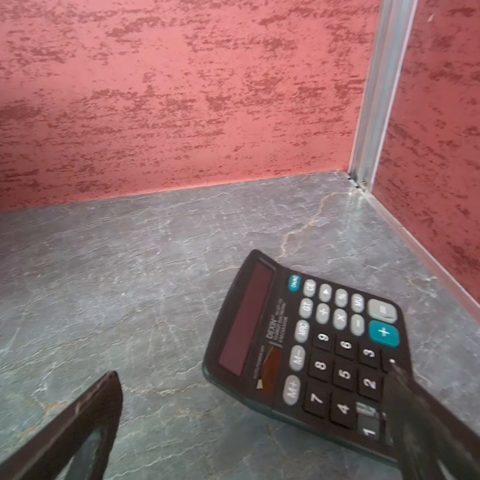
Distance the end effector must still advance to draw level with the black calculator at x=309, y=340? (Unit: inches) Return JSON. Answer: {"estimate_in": 3.5}
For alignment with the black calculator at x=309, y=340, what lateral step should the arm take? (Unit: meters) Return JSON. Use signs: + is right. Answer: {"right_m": 0.049}
